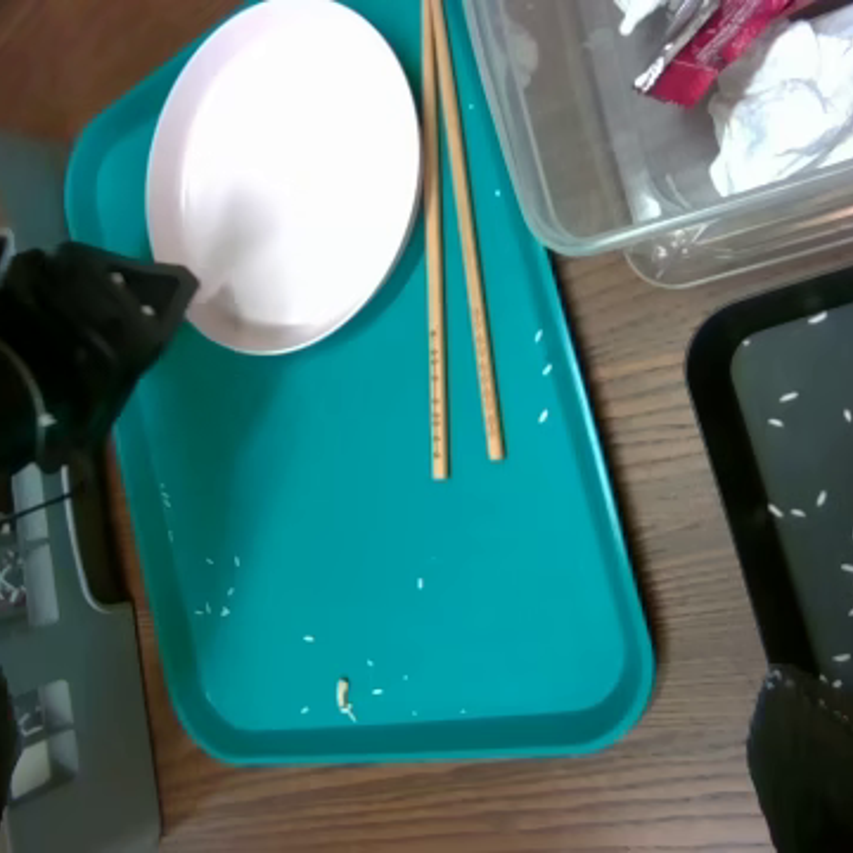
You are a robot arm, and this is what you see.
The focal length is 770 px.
Query: How far ahead of the fingertips is the wooden chopstick at (489,406), measured along the gripper's pointing direction? Answer in centimeters. Just the number.
Result: 26.6
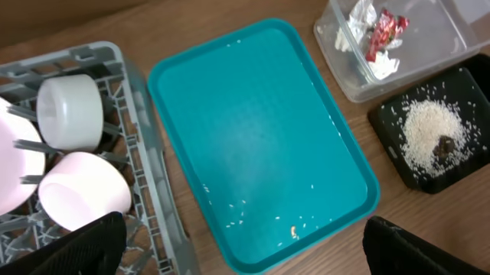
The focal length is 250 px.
Query: How far ahead of the fingertips is the white bowl at (23,163), measured along the gripper's pointing direction? Answer in centimeters. Just the number.
Result: 25.1
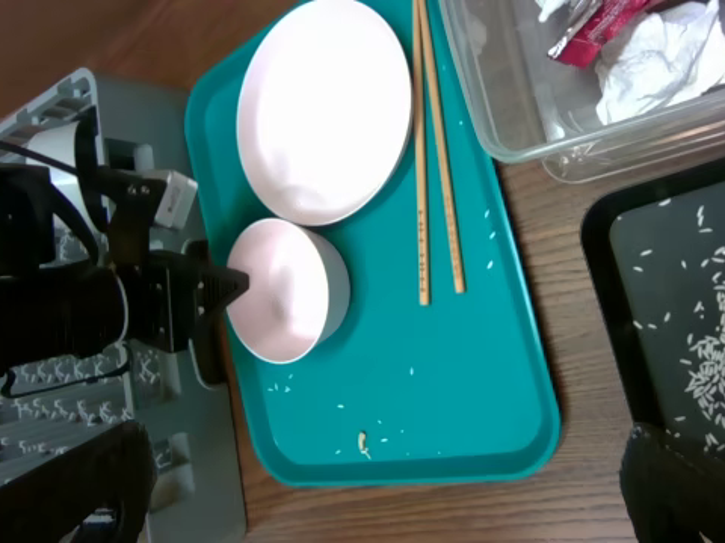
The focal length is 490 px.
Query: How far ahead of the fingertips is the wooden chopstick at (444,163), measured along the gripper's pointing direction? Answer in centimeters. Just the number.
Result: 29.7
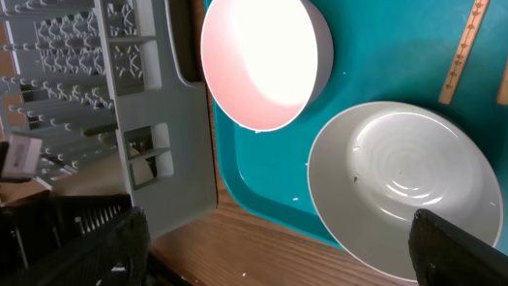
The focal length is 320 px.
Query: How far ahead of the fingertips is the bowl at (266,38), measured along the gripper's pointing direction? Answer in centimeters. Just the number.
Result: 21.1
